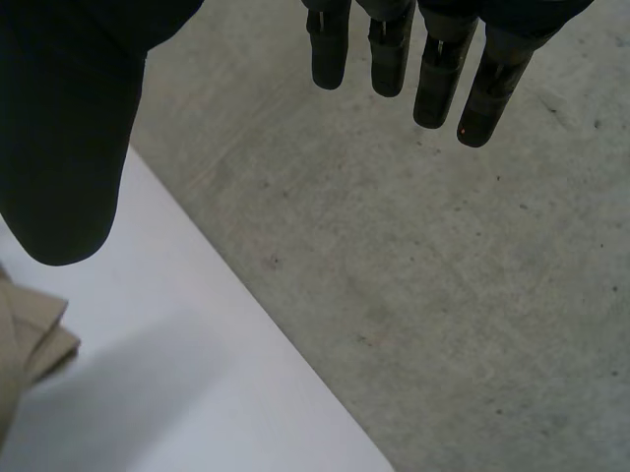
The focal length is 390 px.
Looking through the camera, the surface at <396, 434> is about 0.68 metres away.
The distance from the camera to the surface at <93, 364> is 0.37 metres.
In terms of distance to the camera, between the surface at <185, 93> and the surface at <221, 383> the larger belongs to the surface at <185, 93>.
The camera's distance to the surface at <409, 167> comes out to 0.62 metres.
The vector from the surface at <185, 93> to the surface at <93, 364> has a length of 0.50 metres.
